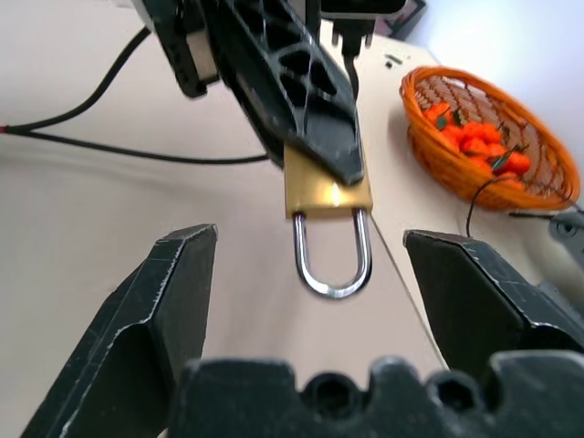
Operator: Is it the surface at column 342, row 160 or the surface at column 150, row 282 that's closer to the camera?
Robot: the surface at column 150, row 282
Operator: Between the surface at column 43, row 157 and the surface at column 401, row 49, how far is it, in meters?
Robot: approximately 0.716 m
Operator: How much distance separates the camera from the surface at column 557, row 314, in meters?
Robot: approximately 0.060 m
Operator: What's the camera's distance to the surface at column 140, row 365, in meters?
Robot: approximately 0.062 m
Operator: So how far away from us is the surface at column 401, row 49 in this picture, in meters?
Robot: approximately 0.760 m
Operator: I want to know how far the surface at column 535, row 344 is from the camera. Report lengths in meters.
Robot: approximately 0.060 m
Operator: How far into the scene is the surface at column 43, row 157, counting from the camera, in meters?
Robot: approximately 0.279 m
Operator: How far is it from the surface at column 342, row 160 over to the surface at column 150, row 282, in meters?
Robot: approximately 0.057 m
